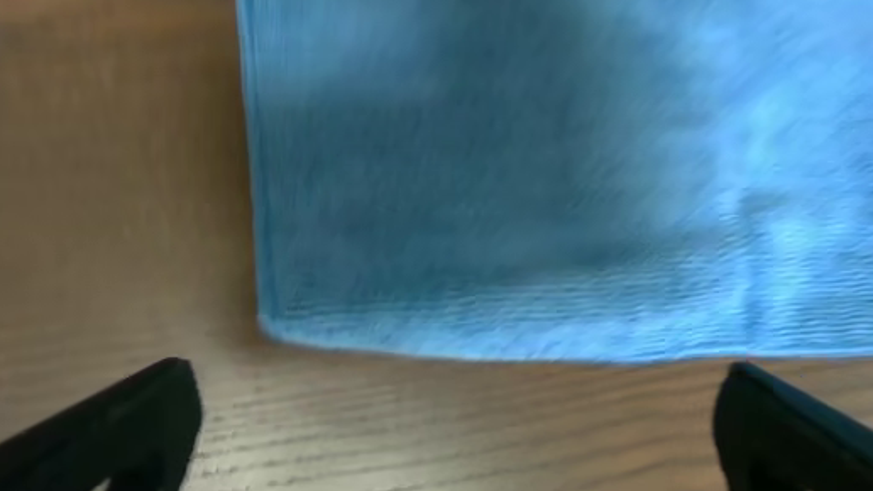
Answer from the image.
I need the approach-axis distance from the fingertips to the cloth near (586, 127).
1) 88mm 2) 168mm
1
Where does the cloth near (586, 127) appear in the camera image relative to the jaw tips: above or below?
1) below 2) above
2
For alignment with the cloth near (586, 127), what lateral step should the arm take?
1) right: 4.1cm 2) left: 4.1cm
1
